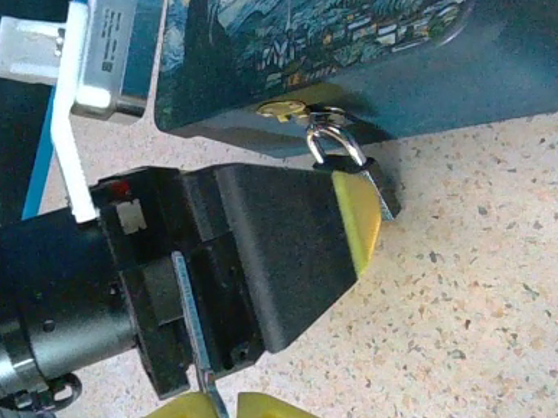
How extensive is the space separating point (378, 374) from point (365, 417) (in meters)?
0.020

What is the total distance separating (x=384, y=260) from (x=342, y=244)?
72 mm

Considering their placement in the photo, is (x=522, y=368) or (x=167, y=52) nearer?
(x=522, y=368)

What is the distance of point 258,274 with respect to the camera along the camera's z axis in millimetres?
169

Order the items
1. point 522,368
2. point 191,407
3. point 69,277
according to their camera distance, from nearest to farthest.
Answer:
point 191,407
point 69,277
point 522,368

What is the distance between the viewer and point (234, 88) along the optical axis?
224mm

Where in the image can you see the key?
(196, 326)

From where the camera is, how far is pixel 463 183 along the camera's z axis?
0.226 m

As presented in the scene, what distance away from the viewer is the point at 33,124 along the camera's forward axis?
2.347 feet

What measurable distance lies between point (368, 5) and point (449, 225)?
9.5 cm

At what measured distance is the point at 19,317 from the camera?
167 mm

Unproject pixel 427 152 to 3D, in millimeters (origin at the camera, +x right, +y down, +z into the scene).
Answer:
(61, -24, 242)

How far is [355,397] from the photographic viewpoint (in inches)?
9.72

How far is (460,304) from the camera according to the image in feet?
0.716

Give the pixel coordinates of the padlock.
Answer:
[353, 166]

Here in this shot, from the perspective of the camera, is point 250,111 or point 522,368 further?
point 250,111

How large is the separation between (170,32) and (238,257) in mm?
153

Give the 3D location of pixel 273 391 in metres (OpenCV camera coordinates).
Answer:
(-0.003, 0.093, 0.286)

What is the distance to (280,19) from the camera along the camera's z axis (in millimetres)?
207
